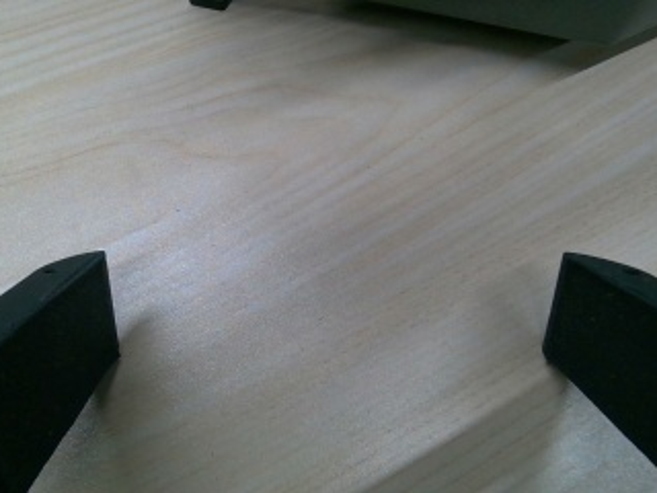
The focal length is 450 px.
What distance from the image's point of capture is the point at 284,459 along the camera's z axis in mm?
65

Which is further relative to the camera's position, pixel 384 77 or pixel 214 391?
pixel 384 77

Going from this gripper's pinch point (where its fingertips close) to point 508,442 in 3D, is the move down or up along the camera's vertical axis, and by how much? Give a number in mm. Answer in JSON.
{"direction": "down", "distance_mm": 23}

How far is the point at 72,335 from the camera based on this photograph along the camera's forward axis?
53 millimetres

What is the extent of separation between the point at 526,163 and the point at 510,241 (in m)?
0.02

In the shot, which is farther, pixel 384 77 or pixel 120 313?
pixel 384 77

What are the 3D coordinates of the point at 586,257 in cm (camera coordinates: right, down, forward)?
(3.5, 0.2, 6.4)

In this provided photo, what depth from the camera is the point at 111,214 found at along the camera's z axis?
0.268ft

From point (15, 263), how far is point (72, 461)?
38 millimetres

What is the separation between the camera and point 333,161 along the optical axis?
91 millimetres

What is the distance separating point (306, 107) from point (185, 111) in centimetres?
2.6

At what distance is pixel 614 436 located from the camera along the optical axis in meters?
0.07

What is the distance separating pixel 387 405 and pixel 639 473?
34 mm

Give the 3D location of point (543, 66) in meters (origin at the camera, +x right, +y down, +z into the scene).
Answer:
(0.050, -0.042, 0.108)

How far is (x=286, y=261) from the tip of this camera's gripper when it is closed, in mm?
34

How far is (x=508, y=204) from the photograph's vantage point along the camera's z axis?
3.52 inches

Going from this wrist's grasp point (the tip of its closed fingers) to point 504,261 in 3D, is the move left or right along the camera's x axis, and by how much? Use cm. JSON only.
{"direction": "right", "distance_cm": 3.1}

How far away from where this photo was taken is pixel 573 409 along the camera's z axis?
0.220ft

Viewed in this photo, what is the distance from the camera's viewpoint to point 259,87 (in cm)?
9.8

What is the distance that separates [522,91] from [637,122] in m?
0.03

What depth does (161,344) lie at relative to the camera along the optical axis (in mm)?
67

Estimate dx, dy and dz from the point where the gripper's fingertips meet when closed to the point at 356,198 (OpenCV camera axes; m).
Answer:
(0.005, -0.016, -0.026)

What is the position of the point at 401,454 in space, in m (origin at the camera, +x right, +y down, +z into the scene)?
(0.011, 0.031, 0.067)

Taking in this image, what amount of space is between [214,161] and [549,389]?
7.0 centimetres
